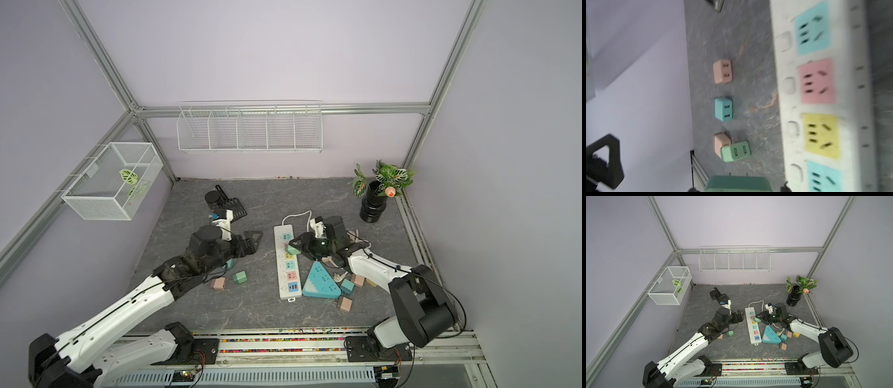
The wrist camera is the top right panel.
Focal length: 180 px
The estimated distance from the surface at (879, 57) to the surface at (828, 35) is 0.042 m.
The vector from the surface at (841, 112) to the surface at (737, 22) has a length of 0.234 m.
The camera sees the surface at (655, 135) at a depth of 0.657 m.
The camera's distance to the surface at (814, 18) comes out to 0.148 m.
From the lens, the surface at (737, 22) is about 0.311 m away.
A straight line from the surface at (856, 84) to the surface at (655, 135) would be 0.681 m long.
